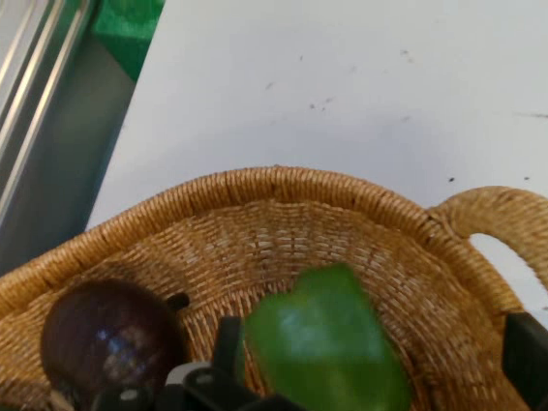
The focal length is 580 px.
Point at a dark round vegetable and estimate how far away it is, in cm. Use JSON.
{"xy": [110, 339], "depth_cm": 28.8}
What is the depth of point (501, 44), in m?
0.39
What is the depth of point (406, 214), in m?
0.27
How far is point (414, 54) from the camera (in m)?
0.41
